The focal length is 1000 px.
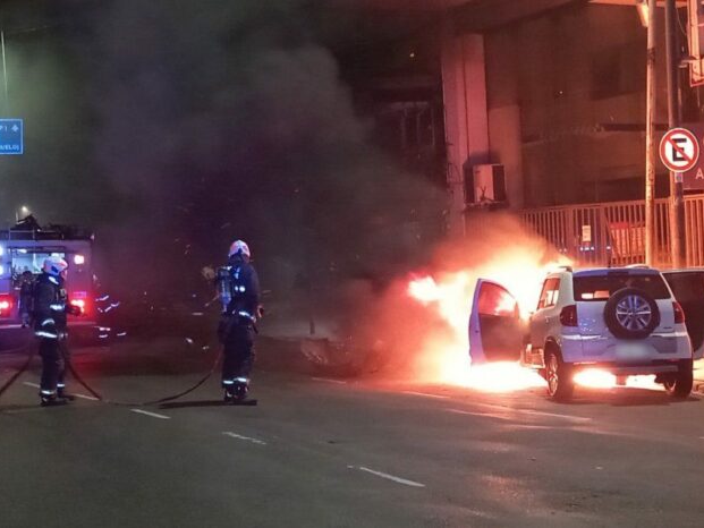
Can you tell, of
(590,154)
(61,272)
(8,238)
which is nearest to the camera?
(61,272)

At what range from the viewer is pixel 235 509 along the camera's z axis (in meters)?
6.17

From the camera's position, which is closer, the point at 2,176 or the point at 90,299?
the point at 90,299

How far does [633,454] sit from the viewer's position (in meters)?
7.80

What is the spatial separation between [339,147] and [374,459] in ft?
33.5

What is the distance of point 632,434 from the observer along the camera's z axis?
28.9 feet

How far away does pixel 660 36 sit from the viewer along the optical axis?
19514 millimetres

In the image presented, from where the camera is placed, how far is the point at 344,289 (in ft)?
51.9

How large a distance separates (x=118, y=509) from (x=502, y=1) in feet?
57.0

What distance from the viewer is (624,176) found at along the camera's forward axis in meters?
24.8

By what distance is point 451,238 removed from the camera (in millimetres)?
19725

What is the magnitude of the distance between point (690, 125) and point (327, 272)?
21.0 feet

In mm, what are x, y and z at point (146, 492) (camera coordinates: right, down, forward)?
(-1373, 1528, 6688)

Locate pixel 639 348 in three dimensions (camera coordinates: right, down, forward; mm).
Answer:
(3094, 908, 10837)

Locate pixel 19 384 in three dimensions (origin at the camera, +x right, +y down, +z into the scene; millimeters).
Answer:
(-4527, 1646, 13595)

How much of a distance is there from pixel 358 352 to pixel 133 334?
11716 mm

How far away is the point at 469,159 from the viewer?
2264 cm

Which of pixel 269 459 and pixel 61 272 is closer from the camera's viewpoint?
pixel 269 459

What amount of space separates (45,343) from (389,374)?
5.30 m

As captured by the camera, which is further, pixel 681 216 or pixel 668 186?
pixel 668 186

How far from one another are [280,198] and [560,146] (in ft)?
24.1

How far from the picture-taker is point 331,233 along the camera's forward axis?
718 inches

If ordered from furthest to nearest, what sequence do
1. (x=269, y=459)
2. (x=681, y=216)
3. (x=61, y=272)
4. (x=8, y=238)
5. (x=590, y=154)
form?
1. (x=590, y=154)
2. (x=8, y=238)
3. (x=681, y=216)
4. (x=61, y=272)
5. (x=269, y=459)
